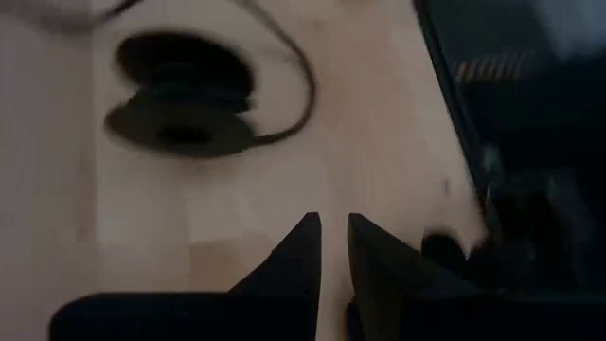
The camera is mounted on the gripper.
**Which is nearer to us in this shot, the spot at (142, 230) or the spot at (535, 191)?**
spot at (142, 230)

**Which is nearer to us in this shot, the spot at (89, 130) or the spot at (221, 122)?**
spot at (221, 122)

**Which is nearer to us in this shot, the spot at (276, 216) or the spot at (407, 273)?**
spot at (407, 273)

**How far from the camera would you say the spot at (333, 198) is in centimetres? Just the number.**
20.2

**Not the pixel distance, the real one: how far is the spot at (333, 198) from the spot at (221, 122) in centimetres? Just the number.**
9.2

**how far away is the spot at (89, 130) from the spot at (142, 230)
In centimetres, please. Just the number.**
6.3

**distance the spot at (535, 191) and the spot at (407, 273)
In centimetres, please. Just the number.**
18.4

